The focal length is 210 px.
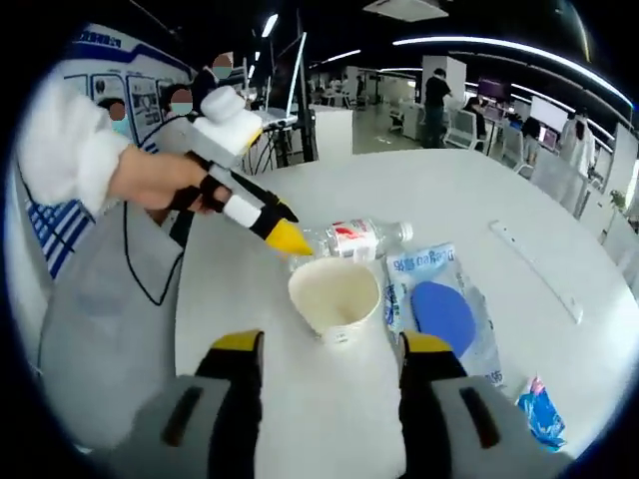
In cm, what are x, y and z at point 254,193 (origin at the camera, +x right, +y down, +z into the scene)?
(-9.5, -6.3, 25.1)

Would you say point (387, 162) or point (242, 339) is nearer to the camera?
point (242, 339)

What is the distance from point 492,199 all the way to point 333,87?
5.261 metres

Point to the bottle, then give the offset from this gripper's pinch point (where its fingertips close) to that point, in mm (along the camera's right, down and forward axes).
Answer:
(357,237), offset (24, -62, 124)

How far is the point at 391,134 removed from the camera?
370.5 centimetres

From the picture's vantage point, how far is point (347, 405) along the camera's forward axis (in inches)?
5.98

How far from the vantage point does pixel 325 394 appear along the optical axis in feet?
0.531

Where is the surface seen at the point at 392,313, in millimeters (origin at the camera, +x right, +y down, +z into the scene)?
(73, 81, 220)

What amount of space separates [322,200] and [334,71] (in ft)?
17.520

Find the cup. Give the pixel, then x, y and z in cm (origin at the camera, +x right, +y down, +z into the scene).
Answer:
(334,297), at (0.6, 5.3, 19.6)

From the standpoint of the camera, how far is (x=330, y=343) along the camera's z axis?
7.81 inches

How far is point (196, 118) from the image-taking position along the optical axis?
0.154m

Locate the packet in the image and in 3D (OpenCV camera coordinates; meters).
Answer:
(439, 309), at (0.129, 0.078, 0.209)

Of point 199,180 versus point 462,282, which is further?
point 462,282

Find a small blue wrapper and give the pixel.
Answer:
[540, 411]

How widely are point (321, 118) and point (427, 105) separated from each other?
83.41 inches

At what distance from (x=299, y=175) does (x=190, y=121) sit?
0.378 metres

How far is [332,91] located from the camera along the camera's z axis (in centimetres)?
421.4

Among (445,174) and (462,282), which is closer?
(462,282)

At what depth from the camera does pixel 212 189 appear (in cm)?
17.2

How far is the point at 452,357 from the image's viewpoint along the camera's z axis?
73 mm
